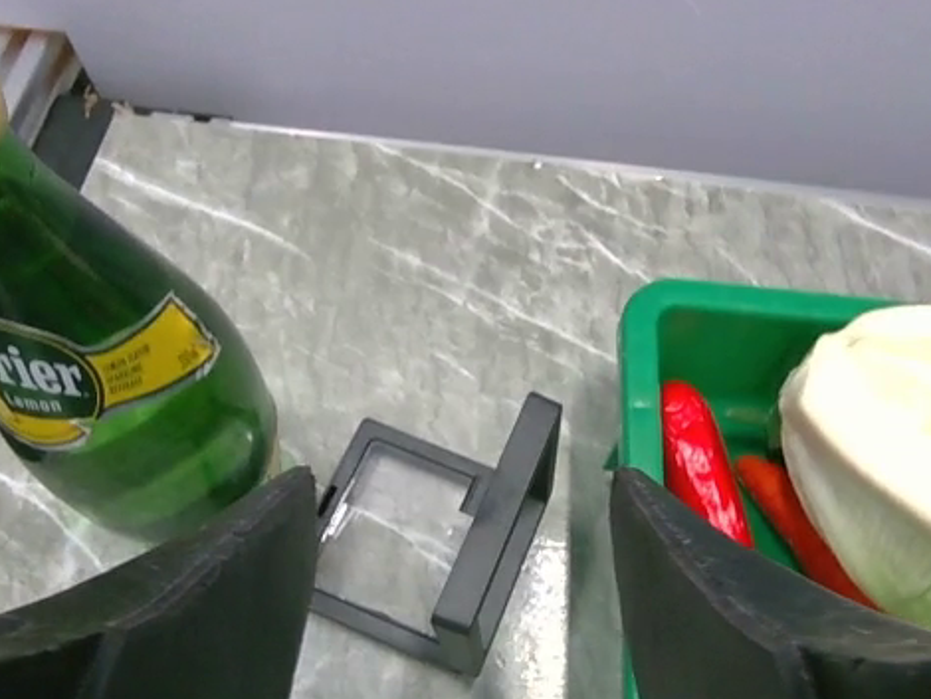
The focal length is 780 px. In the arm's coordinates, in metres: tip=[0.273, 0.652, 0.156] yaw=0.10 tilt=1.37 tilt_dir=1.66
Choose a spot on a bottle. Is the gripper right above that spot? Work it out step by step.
Bottle: at (78, 373)
Spot straight below the gripper: (453, 563)
Error right in the picture ~ -0.084 m
Error up in the picture ~ 0.027 m
Picture right, in the arm's axes = (cos(yaw), sin(yaw)) = (cos(0.10), sin(0.10)) = (0.995, 0.100)
Picture up, in the arm's axes = (-sin(yaw), cos(yaw)) = (-0.100, 0.995)
Move = error right * picture right + error up * picture up = -0.084 * (0.995, 0.100) + 0.027 * (-0.100, 0.995) = (-0.086, 0.018) m
Target = tip + move = (0.273, 0.652) + (-0.086, 0.018) = (0.187, 0.670) m
Length of the move = sqrt((-0.086)**2 + 0.018**2) = 0.088 m
Lined up (within 0.02 m)? 0.088 >= 0.02, so no
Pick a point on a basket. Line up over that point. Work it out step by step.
Basket: at (640, 343)
Spot straight below the gripper: (453, 563)
Error right in the picture ~ 0.058 m
Error up in the picture ~ 0.076 m
Picture right, in the arm's axes = (cos(yaw), sin(yaw)) = (cos(0.10), sin(0.10)) = (0.995, 0.100)
Picture up, in the arm's axes = (-sin(yaw), cos(yaw)) = (-0.100, 0.995)
Move = error right * picture right + error up * picture up = 0.058 * (0.995, 0.100) + 0.076 * (-0.100, 0.995) = (0.050, 0.081) m
Target = tip + move = (0.273, 0.652) + (0.050, 0.081) = (0.323, 0.733) m
Length of the move = sqrt(0.050**2 + 0.081**2) = 0.095 m
Lined up before moving (within 0.02 m)? 0.095 >= 0.02, so no
